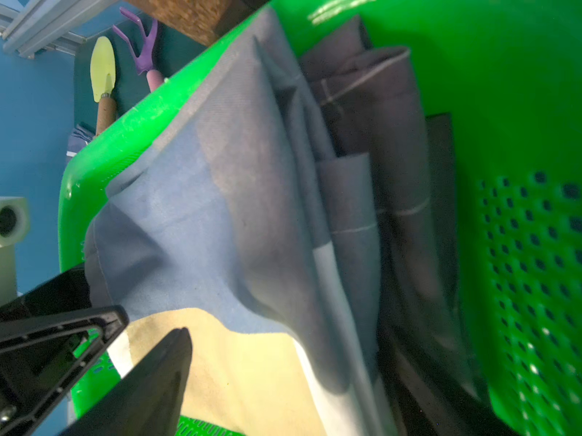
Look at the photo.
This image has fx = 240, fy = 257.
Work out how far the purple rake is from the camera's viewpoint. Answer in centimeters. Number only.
29.3
